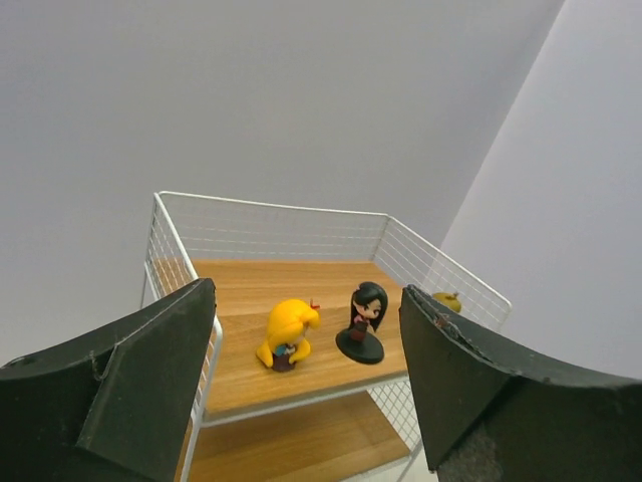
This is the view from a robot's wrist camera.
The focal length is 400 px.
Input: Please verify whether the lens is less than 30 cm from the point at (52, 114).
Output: Nope.
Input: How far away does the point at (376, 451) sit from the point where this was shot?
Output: 46.9 cm.
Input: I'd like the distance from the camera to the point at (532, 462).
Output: 6.1 cm.
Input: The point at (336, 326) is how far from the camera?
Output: 38.5 cm.
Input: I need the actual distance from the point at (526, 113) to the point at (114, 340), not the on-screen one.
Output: 97.6 cm.
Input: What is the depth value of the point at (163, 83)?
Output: 50.1 cm.
